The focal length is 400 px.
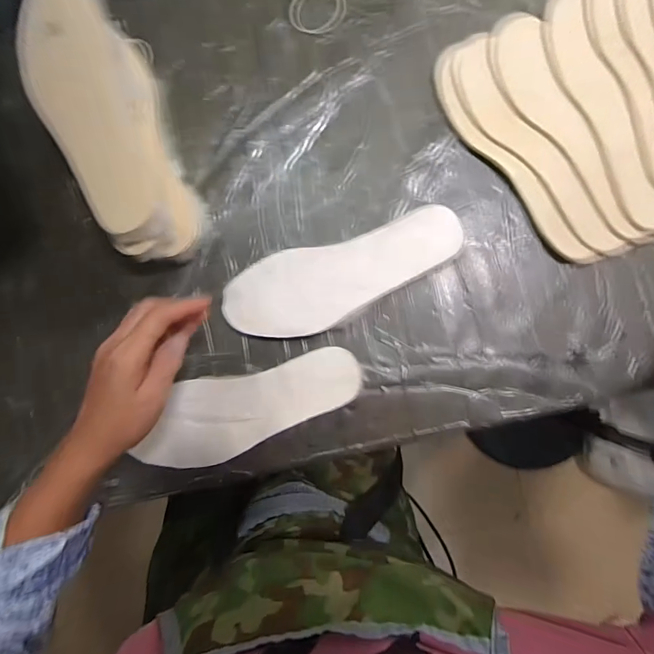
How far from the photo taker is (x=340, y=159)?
1.431ft

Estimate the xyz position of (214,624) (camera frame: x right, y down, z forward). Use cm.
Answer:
(-6.9, 18.2, 24.6)

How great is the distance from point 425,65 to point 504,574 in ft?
3.764

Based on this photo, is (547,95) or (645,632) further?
(547,95)

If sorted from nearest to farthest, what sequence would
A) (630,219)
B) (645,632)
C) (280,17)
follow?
1. (645,632)
2. (630,219)
3. (280,17)

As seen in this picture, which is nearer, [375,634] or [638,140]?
[375,634]

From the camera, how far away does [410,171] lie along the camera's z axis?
16.83 inches

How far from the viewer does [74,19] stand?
36.9 cm

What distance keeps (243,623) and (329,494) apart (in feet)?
0.914

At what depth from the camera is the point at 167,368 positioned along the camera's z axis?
0.313 meters

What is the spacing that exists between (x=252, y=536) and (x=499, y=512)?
91.3 centimetres

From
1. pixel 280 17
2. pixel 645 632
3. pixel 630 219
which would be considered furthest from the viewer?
pixel 280 17

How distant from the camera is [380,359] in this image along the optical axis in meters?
0.427

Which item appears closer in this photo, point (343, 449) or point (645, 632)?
point (645, 632)

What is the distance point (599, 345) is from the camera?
40.7 centimetres

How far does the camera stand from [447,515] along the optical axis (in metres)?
1.156

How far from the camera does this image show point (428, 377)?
0.419 meters

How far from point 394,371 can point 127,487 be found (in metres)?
0.312

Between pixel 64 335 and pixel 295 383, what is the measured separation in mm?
290

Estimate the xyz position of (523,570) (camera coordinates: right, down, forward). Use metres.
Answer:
(0.493, 0.610, 1.009)

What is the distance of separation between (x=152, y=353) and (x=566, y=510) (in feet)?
3.667

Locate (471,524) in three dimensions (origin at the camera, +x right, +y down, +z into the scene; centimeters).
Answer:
(40.5, 55.4, 113.1)

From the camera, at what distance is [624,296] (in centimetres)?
40.7
